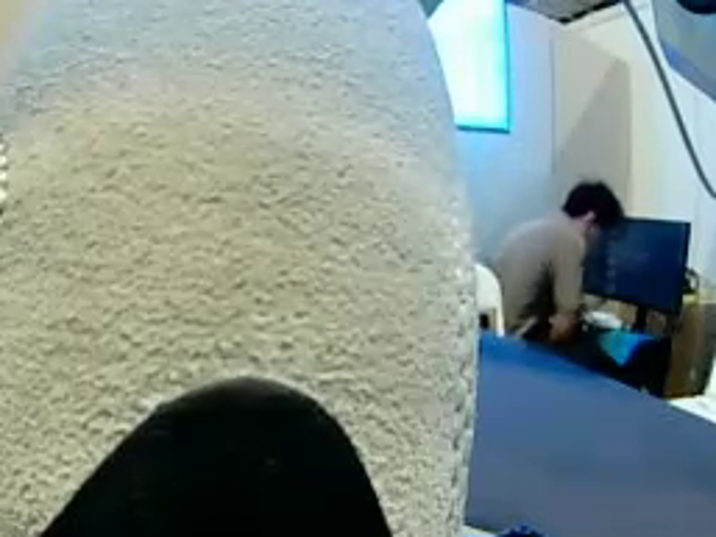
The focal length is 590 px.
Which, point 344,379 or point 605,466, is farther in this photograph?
point 605,466

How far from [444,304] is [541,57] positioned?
2.796 m

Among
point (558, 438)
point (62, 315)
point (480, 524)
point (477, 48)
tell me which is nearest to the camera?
point (62, 315)

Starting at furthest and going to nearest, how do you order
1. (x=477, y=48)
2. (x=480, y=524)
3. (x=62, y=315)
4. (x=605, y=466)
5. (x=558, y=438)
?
(x=477, y=48), (x=558, y=438), (x=605, y=466), (x=480, y=524), (x=62, y=315)

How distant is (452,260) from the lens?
0.231 feet

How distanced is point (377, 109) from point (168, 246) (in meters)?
0.030

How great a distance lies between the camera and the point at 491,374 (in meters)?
0.418

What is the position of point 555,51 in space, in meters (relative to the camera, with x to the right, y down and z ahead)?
(1.016, -0.991, 2.593)

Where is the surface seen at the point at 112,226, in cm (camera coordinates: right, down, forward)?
(-2.5, -0.4, 5.6)

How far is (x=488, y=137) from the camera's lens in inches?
94.27

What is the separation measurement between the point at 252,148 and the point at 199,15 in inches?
0.72

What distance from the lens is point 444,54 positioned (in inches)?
70.29

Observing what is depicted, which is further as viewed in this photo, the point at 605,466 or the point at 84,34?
the point at 605,466

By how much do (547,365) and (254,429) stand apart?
45.2 centimetres

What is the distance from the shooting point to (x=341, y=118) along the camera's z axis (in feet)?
0.222

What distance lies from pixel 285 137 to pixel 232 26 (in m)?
0.015

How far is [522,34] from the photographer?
246.8 centimetres

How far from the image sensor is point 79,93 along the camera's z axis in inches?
2.30

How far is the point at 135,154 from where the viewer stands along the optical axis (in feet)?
0.191

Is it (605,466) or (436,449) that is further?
(605,466)

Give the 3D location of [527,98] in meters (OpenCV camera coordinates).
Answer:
(0.802, -0.727, 2.498)

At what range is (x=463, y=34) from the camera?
5.786ft
